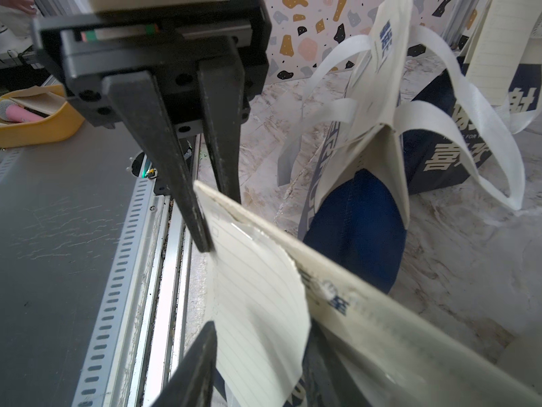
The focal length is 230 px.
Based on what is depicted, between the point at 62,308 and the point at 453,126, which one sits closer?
the point at 453,126

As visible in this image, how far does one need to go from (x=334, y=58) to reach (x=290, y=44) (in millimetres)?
535

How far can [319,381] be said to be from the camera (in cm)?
7.1

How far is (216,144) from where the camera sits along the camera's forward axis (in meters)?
0.113

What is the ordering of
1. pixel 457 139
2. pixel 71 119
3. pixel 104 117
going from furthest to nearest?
pixel 71 119, pixel 457 139, pixel 104 117

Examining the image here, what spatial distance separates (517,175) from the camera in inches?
7.05

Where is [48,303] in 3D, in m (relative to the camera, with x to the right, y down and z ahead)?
(-0.336, 0.141, 0.327)

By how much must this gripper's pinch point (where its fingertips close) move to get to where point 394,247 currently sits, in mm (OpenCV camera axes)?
(101, -18, 90)

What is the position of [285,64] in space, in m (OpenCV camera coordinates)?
(0.042, -0.390, 0.683)

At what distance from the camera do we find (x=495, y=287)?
0.307m

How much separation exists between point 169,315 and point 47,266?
0.787 feet

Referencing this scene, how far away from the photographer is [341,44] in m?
0.203

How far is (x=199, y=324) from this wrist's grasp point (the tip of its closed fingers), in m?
0.250

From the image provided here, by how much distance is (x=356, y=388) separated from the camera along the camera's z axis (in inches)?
2.49

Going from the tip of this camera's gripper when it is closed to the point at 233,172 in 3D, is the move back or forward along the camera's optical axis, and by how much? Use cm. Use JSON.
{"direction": "forward", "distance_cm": 2.6}

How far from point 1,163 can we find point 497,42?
93.9cm

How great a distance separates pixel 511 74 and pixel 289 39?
51.9cm

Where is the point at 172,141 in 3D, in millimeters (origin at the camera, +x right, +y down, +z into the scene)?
(-46, -27, 104)

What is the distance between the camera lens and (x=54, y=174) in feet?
1.591

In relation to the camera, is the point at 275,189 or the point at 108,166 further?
the point at 108,166

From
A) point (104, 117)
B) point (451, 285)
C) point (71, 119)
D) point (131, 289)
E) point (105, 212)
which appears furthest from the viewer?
point (71, 119)

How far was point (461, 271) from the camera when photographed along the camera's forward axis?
321 millimetres

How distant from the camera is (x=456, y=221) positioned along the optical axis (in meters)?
0.361

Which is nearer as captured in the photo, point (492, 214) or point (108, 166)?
point (492, 214)

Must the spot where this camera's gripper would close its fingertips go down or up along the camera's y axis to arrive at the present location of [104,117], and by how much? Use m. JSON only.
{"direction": "up", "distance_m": 0.088}

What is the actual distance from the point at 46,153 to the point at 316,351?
743mm

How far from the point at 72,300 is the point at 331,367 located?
0.419 metres
